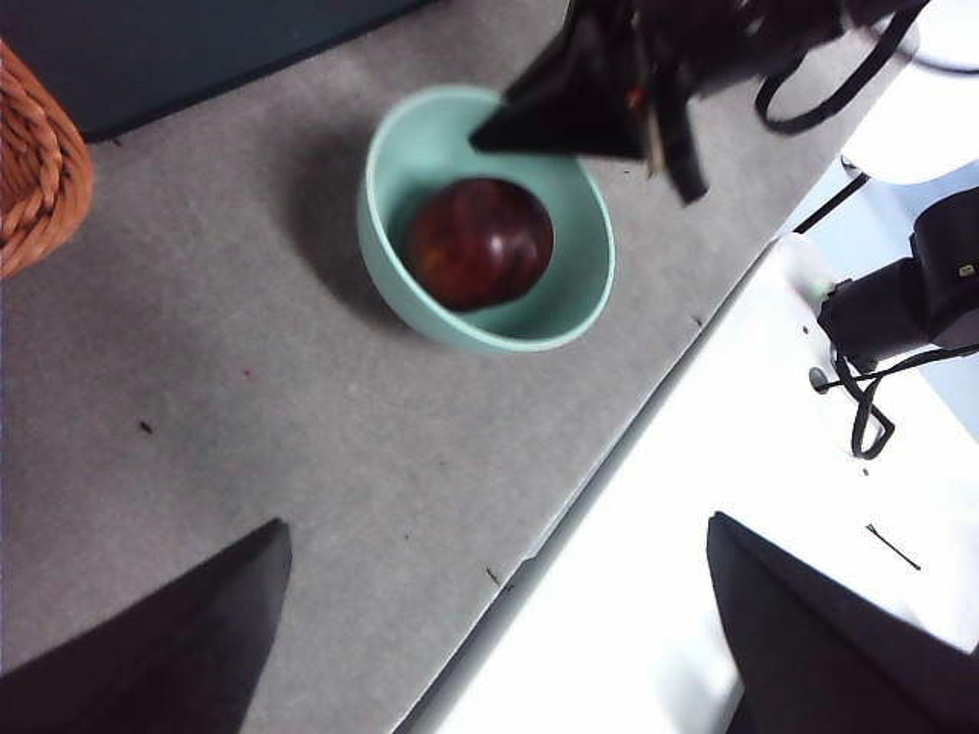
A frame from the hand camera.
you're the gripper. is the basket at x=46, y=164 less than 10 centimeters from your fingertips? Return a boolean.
False
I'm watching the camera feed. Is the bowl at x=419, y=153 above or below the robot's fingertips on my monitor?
Above
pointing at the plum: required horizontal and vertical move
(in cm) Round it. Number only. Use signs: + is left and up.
[1, 2]
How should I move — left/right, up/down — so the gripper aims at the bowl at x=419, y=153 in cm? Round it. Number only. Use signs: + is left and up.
[4, 5]
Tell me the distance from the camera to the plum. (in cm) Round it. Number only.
29
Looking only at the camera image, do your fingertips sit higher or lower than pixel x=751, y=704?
Higher
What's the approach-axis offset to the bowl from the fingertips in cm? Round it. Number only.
23
